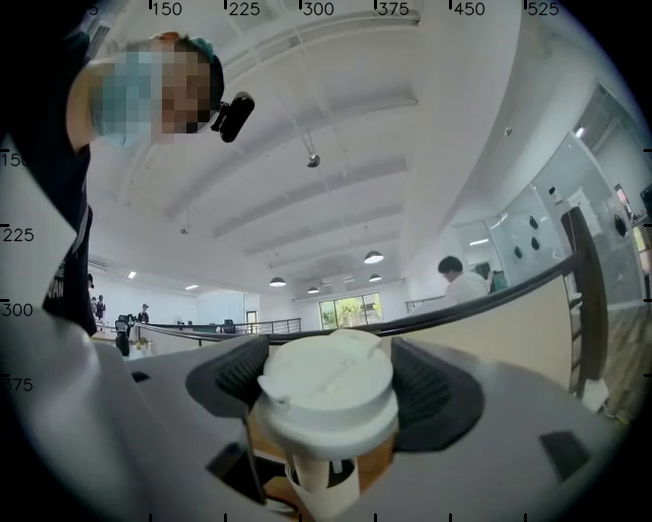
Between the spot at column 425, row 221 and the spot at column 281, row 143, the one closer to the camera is the spot at column 281, row 143.
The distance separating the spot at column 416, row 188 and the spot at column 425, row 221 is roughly 2.4 ft.
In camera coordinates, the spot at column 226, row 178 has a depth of 8.2 ft.
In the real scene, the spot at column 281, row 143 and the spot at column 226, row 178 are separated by 4.4 ft, point to point.
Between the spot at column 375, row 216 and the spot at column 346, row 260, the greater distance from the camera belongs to the spot at column 346, row 260.
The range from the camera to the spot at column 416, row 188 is 9.2 ft.
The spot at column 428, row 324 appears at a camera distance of 1.3 ft.
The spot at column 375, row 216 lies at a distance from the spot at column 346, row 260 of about 7.5 ft.
